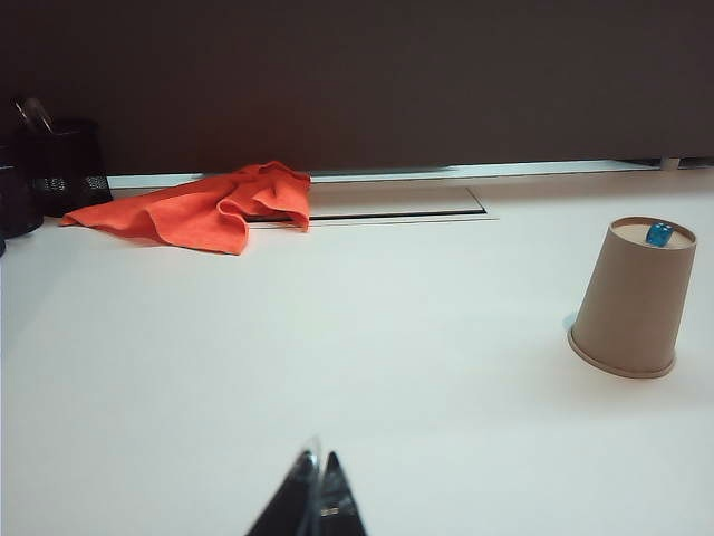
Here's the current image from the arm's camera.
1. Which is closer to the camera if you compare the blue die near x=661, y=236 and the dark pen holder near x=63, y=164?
The blue die
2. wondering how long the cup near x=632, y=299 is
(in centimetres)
11.2 centimeters
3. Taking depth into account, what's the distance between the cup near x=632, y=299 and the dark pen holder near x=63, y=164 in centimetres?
60.3 centimeters
